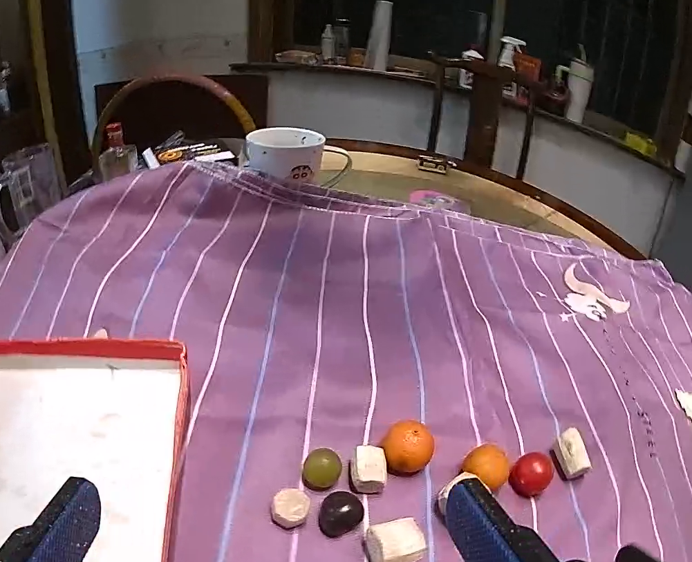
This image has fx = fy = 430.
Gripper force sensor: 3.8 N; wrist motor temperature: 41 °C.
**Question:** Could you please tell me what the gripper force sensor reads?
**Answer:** It reads 3.8 N.

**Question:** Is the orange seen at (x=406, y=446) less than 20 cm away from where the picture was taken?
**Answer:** No

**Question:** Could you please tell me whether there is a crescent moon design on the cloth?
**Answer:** Yes, there is.

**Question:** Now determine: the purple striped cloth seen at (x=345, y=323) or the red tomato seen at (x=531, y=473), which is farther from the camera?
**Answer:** purple striped cloth

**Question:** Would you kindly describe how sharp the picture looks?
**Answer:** The picture is somewhat soft and grainy, though the main objects are still recognizable.

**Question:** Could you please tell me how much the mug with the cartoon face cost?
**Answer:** Sorry, the photo can't show that.

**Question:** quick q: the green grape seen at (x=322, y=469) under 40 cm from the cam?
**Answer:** Yes

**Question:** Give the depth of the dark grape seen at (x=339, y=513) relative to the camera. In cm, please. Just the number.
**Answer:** 22.4

